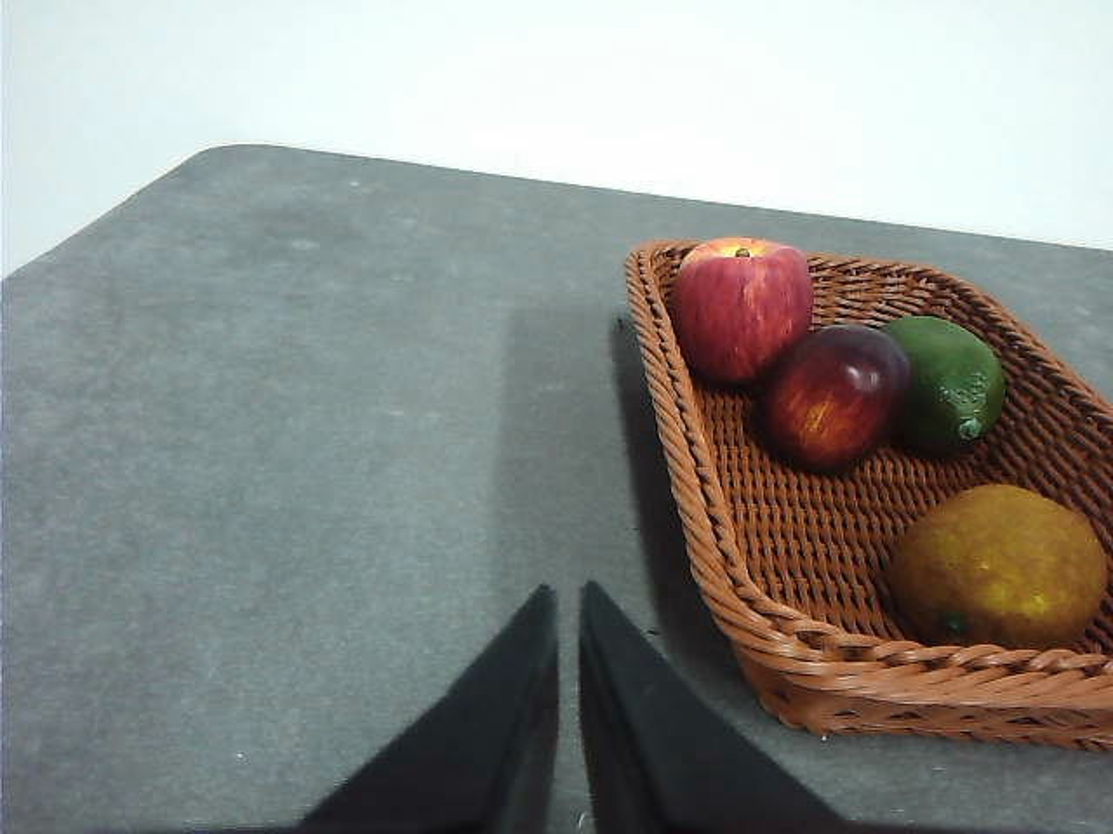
Q: Which way does the dark fruit seen at column 832, row 395 need to move, left or right, to be horizontally centred in the photo?
A: left
Q: In terms of width, is the dark fruit seen at column 832, row 395 smaller than 90 mm?
A: Yes.
Q: The apple is the goal; which way does the yellow-brown fruit move relative to the camera: farther or closer?
A: farther
Q: If the basket seen at column 696, row 461 were slid to the apple, which way would it move in the image, down or up?
A: up
Q: Which side of the image would the green fruit seen at column 945, row 381 move toward on its way to the apple, the left or the right?
A: left
Q: The green fruit seen at column 945, row 381 is the target. Which way does the basket seen at column 696, row 461 have to move in the image to reach it, right or left?
A: right
Q: Which way, left or right, should the basket seen at column 696, row 461 be dragged across the image to reach the yellow-brown fruit?
A: right
